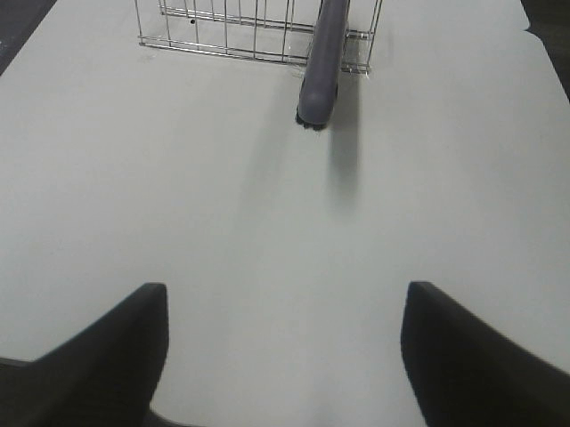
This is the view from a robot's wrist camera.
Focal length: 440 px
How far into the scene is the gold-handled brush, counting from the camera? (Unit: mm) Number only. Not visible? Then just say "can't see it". can't see it
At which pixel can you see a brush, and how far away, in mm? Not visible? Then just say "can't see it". 321,62, 360 mm
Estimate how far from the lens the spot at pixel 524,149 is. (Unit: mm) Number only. 505
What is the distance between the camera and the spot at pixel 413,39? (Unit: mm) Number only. 631
